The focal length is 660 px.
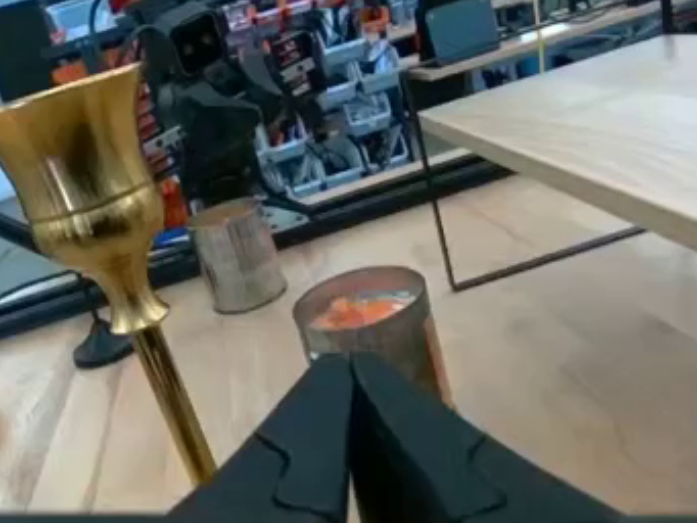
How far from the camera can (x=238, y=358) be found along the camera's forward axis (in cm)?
53.1

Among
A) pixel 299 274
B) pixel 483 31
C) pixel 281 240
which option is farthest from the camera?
pixel 483 31

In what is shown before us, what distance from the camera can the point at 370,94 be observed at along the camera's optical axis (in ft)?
7.450

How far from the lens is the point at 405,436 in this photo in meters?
0.075

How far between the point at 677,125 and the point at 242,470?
302 millimetres

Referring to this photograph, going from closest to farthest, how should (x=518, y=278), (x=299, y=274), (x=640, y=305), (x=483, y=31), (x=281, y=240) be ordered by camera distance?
(x=640, y=305) < (x=518, y=278) < (x=299, y=274) < (x=281, y=240) < (x=483, y=31)

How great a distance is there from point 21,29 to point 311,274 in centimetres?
398.7

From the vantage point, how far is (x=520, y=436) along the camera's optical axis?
36.6cm

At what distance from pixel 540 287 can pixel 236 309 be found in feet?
0.887

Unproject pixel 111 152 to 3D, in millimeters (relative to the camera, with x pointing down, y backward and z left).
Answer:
(-18, -105, 39)

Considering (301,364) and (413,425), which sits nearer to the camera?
(413,425)

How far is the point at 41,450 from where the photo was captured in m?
0.470

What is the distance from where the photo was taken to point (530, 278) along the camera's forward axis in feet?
1.757

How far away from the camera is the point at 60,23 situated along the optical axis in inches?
99.79

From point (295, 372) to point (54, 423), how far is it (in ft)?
0.658

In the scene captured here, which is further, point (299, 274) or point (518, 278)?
point (299, 274)

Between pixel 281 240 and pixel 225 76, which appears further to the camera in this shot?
pixel 281 240

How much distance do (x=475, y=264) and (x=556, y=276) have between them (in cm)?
7.8

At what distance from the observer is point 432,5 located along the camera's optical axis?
7.205 feet

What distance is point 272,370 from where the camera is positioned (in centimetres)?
49.9

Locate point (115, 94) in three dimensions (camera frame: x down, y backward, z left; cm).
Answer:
(-2.7, -10.4, 3.8)

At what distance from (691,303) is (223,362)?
336 millimetres

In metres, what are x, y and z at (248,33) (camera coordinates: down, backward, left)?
(-0.769, -2.208, 0.343)
